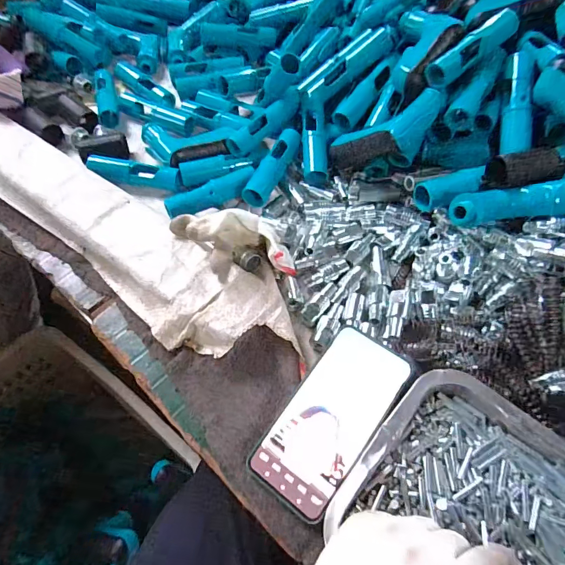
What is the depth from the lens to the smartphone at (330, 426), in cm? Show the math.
Edges: (377, 342), (279, 496)
Actual span parallel to the image plane ≈ 15.7 cm
Span in pixels = √((377 − 279)² + (496 − 342)²) = 183 px
Focal length ≈ 400 px
Depth = focal length × actual span ÷ span in pixels = 400 × 15.7 ÷ 183 = 34.3 cm
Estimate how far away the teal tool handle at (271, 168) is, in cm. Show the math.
Edges: (297, 132), (248, 205)
Actual span parallel to the image plane ≈ 11.0 cm
Span in pixels = √((297 − 248)² + (205 − 132)²) = 88 px
Depth = focal length × actual span ÷ span in pixels = 400 × 11.0 ÷ 88 = 50.0 cm
